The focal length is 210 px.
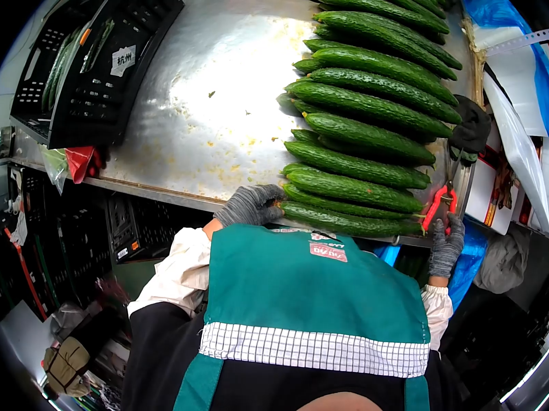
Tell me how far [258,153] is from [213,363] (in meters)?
0.347

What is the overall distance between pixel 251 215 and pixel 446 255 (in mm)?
373

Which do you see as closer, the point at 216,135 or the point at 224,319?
the point at 224,319

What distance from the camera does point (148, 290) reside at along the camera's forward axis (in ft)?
0.897

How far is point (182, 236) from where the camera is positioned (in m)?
0.321

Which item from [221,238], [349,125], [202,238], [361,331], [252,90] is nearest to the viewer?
[361,331]

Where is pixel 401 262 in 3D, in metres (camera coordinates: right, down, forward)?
(0.426, 0.196, 0.599)

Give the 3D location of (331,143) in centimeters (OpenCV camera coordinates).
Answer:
(9.2, -10.2, 32.7)

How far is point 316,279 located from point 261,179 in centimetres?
25.3

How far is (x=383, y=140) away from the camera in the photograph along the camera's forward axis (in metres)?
0.282

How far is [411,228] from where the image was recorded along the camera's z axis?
0.366 meters

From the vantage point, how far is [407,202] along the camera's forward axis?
335mm

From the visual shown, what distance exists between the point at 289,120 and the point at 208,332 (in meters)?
0.360

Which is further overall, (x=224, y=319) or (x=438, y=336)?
(x=438, y=336)

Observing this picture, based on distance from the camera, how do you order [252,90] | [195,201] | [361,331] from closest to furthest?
1. [361,331]
2. [252,90]
3. [195,201]

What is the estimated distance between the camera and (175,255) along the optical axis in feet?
0.953

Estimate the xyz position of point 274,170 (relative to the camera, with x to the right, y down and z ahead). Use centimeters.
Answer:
(0.1, -6.7, 39.9)

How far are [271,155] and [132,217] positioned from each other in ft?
1.870

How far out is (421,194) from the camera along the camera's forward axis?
0.386 m

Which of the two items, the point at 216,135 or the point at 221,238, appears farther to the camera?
the point at 216,135

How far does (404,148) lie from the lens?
292mm

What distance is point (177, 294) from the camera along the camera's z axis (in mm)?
282

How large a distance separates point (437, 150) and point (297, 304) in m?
0.453
